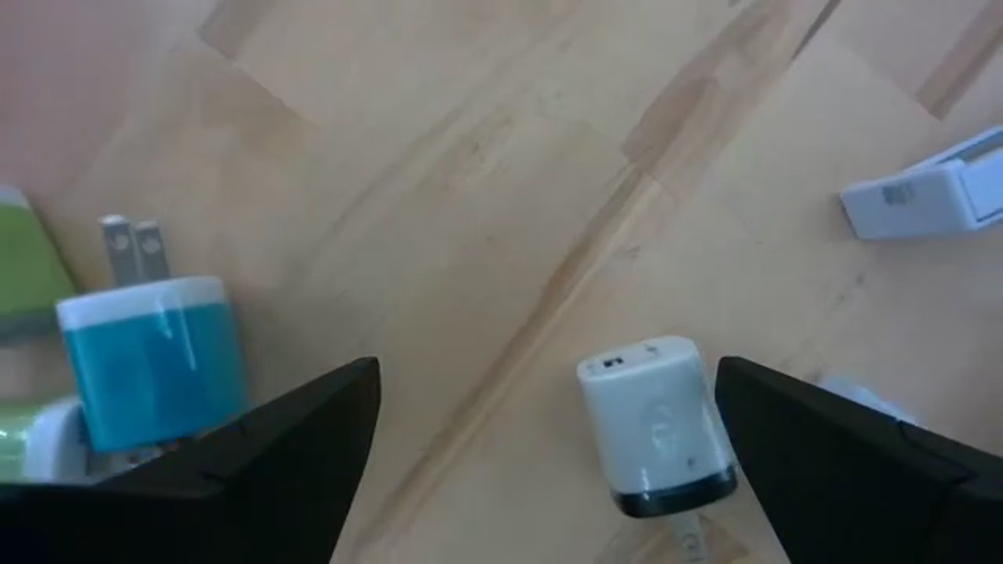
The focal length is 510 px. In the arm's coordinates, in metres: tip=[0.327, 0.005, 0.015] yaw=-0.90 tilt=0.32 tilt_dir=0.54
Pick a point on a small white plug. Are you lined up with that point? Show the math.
Small white plug: at (655, 426)
Spot straight below the gripper: (539, 352)
Error right in the image ≈ 0.023 m
Error up in the image ≈ -0.012 m
Image right, in the arm's axes = (cos(yaw), sin(yaw)) = (cos(-0.90), sin(-0.90)) = (0.622, -0.783)
Image up, in the arm's axes = (-sin(yaw), cos(yaw)) = (0.783, 0.622)
Move = error right * image right + error up * image up = 0.023 * (0.622, -0.783) + (-0.012) * (0.783, 0.622) = (0.005, -0.025) m
Goal = tip + move = (0.327, 0.005) + (0.005, -0.025) = (0.332, -0.020) m
Distance to move = sqrt(0.005^2 + (-0.025)^2) = 0.025 m
Lined up (within 0.02 m)? 0.025 >= 0.02, so no
